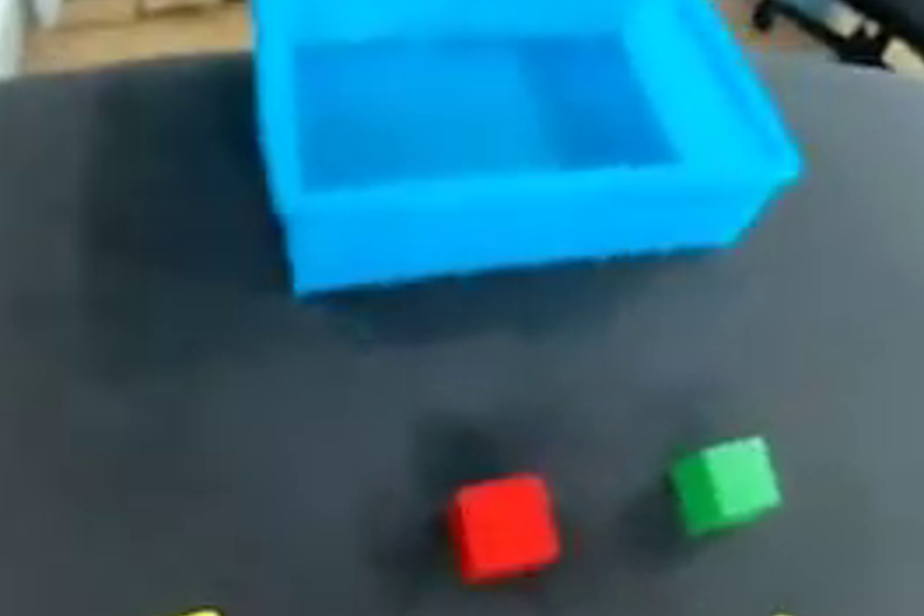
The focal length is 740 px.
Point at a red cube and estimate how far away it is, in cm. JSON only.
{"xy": [505, 516], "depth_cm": 25.7}
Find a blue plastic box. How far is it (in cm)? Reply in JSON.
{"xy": [481, 96], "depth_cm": 37.5}
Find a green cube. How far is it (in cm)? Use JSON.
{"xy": [722, 488], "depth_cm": 28.2}
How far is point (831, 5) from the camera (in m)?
1.72
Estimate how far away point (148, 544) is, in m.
0.25
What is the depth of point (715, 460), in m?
0.29
